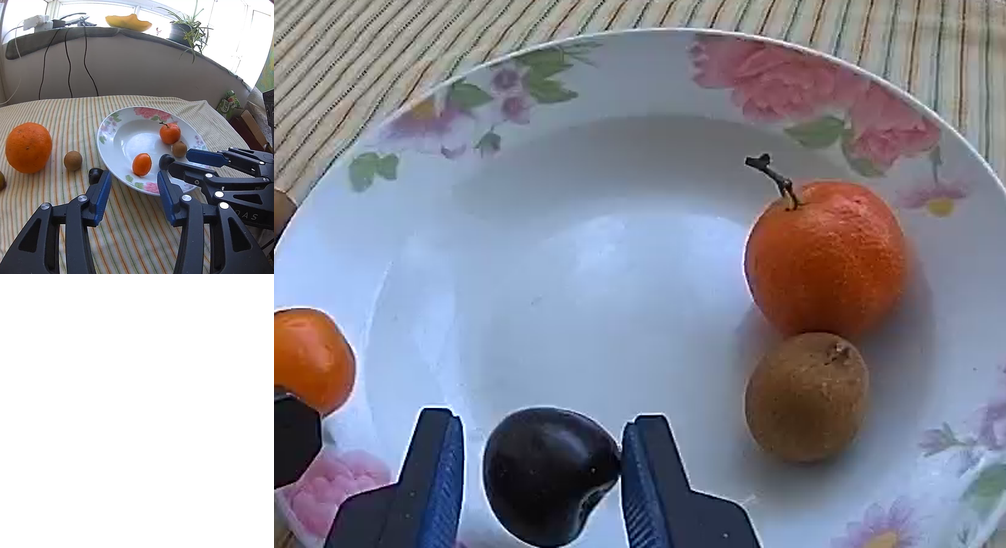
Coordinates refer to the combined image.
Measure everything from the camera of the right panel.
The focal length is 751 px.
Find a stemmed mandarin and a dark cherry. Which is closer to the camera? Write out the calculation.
Stemmed mandarin: pixel (826, 255), depth ≈ 14.6 cm
Dark cherry: pixel (546, 476), depth ≈ 11.3 cm
Depths: 11.3 < 14.6
Closer to the camera: dark cherry
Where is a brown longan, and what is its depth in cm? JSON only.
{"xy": [808, 395], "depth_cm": 13.4}
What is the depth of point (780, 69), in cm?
19.7
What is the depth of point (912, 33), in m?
0.244
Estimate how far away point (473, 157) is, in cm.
20.5
